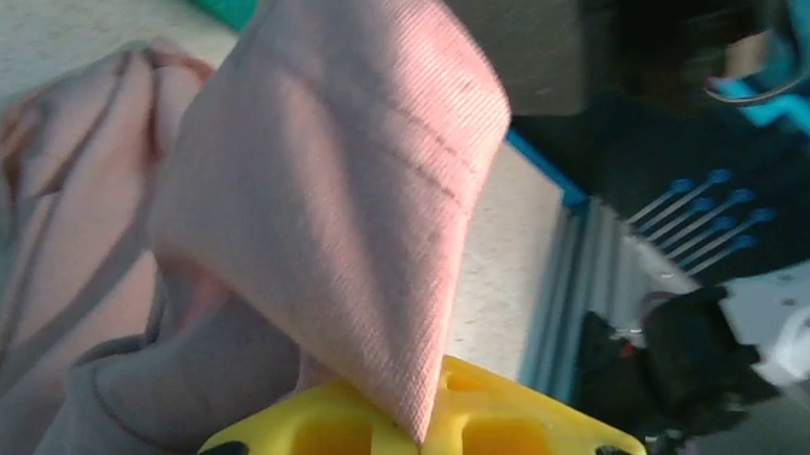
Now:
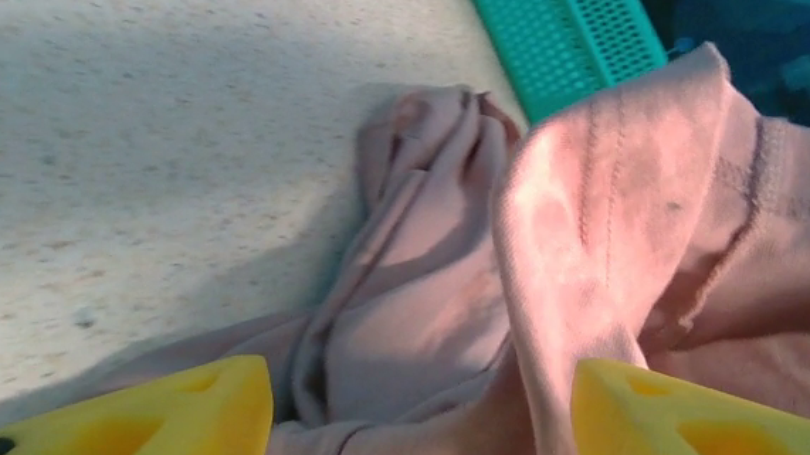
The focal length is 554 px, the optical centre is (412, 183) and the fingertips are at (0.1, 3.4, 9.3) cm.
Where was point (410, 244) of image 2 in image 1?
[48, 299]
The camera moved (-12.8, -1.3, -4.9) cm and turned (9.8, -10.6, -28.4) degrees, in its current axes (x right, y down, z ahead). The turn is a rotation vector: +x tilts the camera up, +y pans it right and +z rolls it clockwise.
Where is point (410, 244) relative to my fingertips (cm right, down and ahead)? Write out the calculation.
Same point in image 1: (48, 299)
Lens distortion: small
Corrected for the turn = (48, 299) rotated by (-9.8, 10.6, 28.4) degrees = (139, 229)
Parallax in x = 139 - 410 = -271 px
Pixels from centre = 139 - 412 = -273 px
Depth = (focal length * move right - pixels from centre * move ahead) / parallax = (554 * (-12.8) - (-273) * (-4.9)) / (-271) = (-7091.2 - 1337.7) / (-271) = -8428.9 / (-271) = 31.1 cm
Right of the camera = (x - centre x) * depth / focal length = (410 - 412) * 31.1 / 554 = -0.1 cm
Down from the camera = (y - centre y) * depth / focal length = (244 - 183) * 31.1 / 554 = 3.4 cm
From the fingertips = (right, down, depth) - fingertips = (-0.1, 3.4, 31.1) - (0.1, 3.4, 9.3) = (-0.2, 0.0, 21.8) cm
Between the fingers? no
